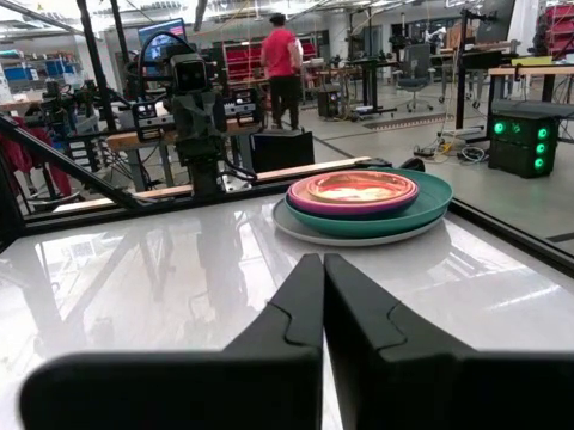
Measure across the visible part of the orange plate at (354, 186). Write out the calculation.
Physical span: about 15.9 cm
Edges: (306, 187), (415, 187)
Span in the image = 415 - 306 = 109 px
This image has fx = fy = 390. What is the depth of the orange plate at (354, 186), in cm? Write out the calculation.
Depth = focal length * physical span / span in the image = 390 * 15.9 / 109 = 56.9 cm
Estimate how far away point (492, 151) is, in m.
3.416
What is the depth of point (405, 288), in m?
0.410
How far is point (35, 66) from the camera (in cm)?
389.5
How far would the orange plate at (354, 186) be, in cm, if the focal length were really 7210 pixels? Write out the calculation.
Depth = focal length * physical span / span in the image = 7210 * 15.9 / 109 = 1051.7 cm
